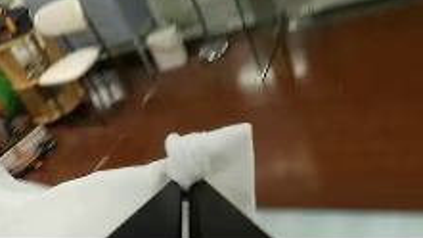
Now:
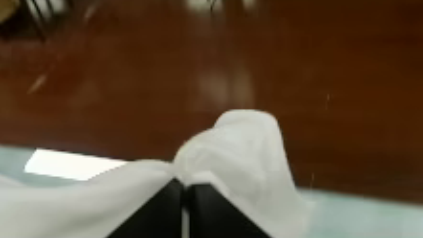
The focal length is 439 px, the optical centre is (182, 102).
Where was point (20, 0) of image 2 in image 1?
[84, 92]
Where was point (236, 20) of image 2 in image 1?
[290, 90]
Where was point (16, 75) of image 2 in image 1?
[81, 160]
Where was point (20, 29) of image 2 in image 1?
[84, 118]
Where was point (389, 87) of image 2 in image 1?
out of view
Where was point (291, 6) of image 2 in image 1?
[345, 72]
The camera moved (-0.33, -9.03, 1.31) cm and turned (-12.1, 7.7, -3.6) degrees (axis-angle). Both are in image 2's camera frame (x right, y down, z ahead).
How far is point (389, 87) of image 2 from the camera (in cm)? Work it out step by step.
In image 1: out of view, so can't triangulate
Depth ~ 155.1 cm
